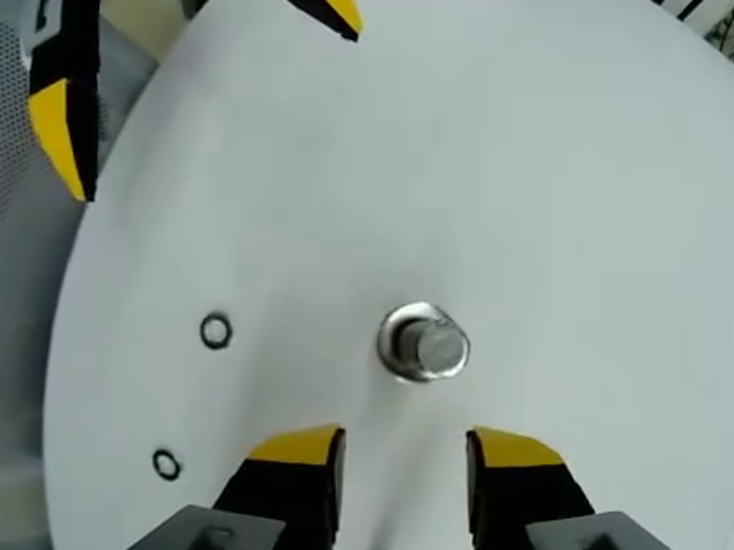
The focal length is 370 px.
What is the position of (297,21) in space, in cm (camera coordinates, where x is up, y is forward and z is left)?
(16.9, 20.5, 4.9)

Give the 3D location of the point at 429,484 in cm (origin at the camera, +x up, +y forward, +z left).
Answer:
(-10.6, 16.4, -3.0)

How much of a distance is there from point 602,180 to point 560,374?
0.12 m

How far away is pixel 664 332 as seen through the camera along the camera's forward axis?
177 millimetres

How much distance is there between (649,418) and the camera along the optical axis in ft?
0.55

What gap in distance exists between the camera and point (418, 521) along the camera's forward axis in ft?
0.53

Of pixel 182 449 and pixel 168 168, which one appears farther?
pixel 168 168

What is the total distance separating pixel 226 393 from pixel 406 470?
9.7 centimetres

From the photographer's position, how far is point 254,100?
7.65 inches

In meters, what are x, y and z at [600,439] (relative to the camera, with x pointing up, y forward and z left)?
(-0.095, 0.167, -0.132)

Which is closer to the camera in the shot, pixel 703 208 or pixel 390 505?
pixel 390 505

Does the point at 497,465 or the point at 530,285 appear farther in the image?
the point at 530,285

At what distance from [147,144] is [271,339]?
5.66 inches

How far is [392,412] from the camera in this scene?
0.17 m

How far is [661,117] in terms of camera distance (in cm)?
20.1

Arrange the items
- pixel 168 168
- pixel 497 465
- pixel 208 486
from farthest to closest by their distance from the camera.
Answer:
pixel 168 168 > pixel 208 486 > pixel 497 465

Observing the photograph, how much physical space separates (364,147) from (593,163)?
0.14 meters

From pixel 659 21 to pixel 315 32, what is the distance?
0.35 m

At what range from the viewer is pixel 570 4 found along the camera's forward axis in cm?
21.6

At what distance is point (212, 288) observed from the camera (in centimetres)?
17.8

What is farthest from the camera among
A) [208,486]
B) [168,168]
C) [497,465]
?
[168,168]

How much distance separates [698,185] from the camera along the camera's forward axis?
0.633ft

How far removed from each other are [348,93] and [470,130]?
0.07 m
